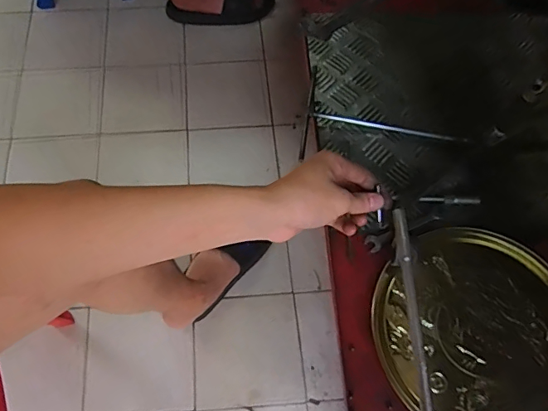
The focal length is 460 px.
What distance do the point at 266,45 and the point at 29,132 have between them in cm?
61.4

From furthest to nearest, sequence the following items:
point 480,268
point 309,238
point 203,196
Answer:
point 309,238
point 480,268
point 203,196

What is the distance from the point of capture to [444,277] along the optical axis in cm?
60.8

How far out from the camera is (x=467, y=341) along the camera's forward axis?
576 mm

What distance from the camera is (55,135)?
1.024 m

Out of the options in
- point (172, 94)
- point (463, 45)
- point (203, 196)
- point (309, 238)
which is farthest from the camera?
point (172, 94)

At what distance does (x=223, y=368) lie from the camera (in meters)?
0.845

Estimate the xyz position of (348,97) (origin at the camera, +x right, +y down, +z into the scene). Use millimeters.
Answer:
(115, -168, 726)

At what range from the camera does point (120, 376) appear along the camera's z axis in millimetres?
825

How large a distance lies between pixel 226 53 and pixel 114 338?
2.399 feet

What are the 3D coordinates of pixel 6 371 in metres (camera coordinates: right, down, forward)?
(-0.466, 0.290, 0.778)

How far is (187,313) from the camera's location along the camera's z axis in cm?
79.1

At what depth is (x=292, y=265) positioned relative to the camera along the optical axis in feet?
3.038

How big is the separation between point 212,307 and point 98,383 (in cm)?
24.3

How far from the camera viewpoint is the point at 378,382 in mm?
551

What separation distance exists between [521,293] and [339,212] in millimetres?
350

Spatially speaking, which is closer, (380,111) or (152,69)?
(380,111)

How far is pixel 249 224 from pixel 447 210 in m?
0.370

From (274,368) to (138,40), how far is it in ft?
2.829

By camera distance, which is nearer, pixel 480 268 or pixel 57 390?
pixel 480 268

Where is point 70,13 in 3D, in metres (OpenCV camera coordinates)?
(-0.538, -0.506, 1.189)

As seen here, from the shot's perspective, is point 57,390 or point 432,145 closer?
point 432,145

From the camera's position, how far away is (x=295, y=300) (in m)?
0.903
